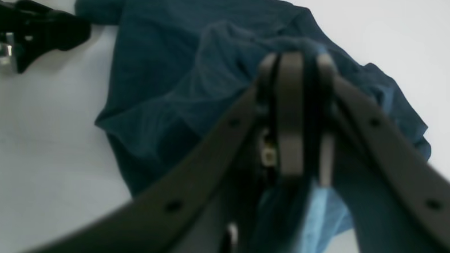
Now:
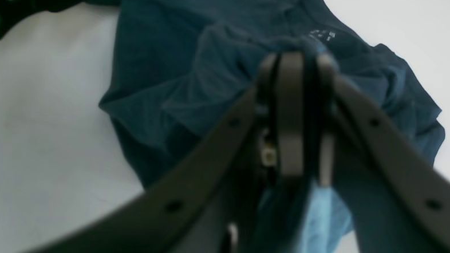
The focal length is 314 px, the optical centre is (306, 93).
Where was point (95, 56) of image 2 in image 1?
[93, 76]
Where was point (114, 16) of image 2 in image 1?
[112, 36]
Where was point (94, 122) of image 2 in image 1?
[90, 140]
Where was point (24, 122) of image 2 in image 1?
[21, 141]
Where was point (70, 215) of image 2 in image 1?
[65, 234]
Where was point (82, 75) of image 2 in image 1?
[79, 95]
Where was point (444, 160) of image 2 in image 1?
hidden
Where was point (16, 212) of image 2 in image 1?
[12, 231]
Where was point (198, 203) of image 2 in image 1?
on the gripper
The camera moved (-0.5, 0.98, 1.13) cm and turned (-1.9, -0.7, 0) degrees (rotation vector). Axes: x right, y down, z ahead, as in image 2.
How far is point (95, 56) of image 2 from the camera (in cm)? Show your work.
Match in image 1: (93, 76)
Lens distortion: small
With the camera's turn undone = (93, 76) rotated by (1.9, 0.7, 0) degrees = (98, 66)
Disparity in y = 66 - 56 = 10 px
Pixels from centre = 66 - 93 = -27 px
Depth = (focal length · move down - pixels from centre · move ahead) / disparity = (314 · 0.98 - (-27) · 1.13) / 10 = (307.72 - (-30.51)) / 10 = 338.23 / 10 = 33.8 cm
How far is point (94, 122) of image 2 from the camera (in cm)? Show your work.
Match in image 1: (90, 140)
Lens distortion: small
With the camera's turn undone = (90, 140) rotated by (1.9, 0.7, 0) degrees = (97, 129)
Disparity in y = 129 - 122 = 7 px, too small to triangulate
Depth by eye ≈ 30.1 cm
